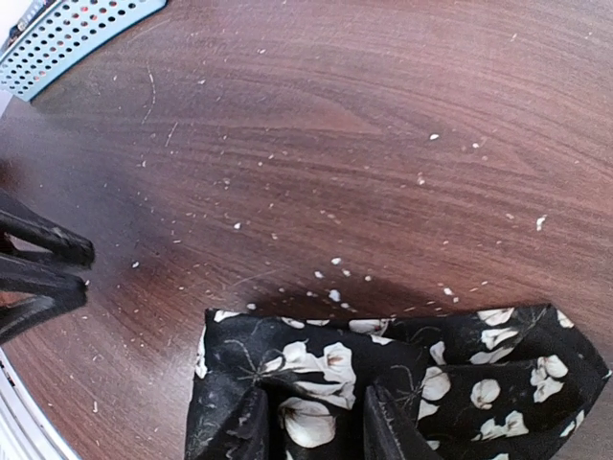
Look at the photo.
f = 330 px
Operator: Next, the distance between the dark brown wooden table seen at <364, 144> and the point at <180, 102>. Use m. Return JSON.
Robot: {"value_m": 0.136}
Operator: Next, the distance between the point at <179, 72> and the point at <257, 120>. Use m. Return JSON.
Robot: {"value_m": 0.097}
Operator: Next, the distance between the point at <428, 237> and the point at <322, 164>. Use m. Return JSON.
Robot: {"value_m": 0.063}
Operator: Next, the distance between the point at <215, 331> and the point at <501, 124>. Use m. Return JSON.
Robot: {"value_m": 0.162}
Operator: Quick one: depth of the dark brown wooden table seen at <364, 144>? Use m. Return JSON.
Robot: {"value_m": 0.159}
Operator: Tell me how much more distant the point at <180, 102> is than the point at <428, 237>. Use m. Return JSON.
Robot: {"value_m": 0.068}
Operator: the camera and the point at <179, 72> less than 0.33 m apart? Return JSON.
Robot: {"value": true}
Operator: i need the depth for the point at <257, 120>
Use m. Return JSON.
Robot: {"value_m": 0.181}
